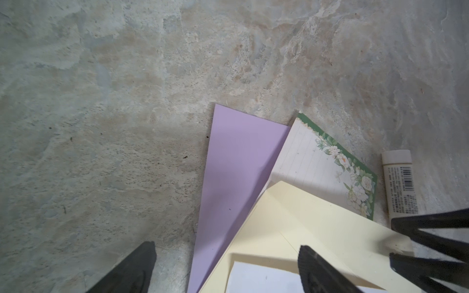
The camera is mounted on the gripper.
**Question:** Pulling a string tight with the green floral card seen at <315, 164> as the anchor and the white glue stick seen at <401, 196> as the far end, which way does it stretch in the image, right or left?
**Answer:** Right

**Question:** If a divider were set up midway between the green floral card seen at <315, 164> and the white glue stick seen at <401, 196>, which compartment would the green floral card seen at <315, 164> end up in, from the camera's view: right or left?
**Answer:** Left

